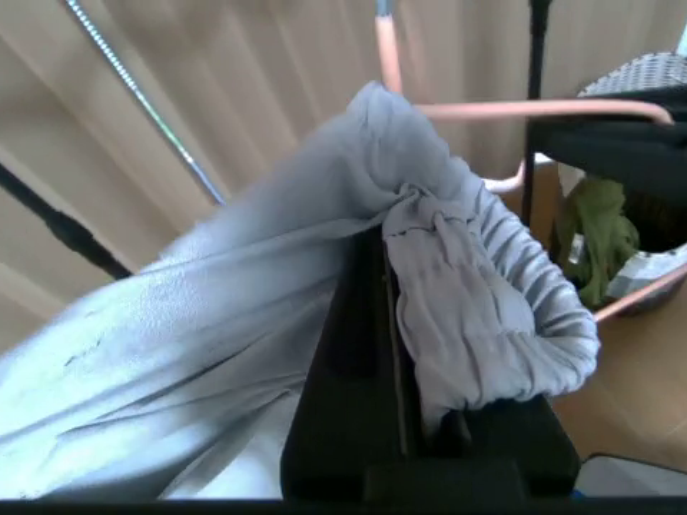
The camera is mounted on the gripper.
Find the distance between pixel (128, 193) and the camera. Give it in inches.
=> 34.9 in.
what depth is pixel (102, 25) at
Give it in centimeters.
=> 67.5 cm.
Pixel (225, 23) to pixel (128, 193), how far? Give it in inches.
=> 14.2 in.
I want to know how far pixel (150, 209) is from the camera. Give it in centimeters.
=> 93.7 cm.
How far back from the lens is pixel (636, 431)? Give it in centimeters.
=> 99.1 cm.
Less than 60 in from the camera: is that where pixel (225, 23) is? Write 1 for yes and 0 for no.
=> 1
